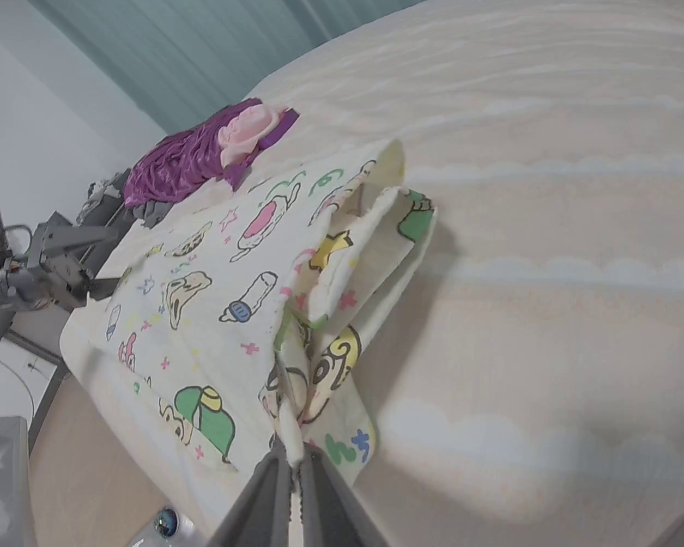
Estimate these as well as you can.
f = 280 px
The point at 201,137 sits 456 mm from the camera.
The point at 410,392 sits 110 mm from the camera.
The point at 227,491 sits 110 mm from the camera.
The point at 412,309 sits 135 mm from the camera.
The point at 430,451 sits 92 mm from the camera.
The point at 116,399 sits 204 mm from the camera.
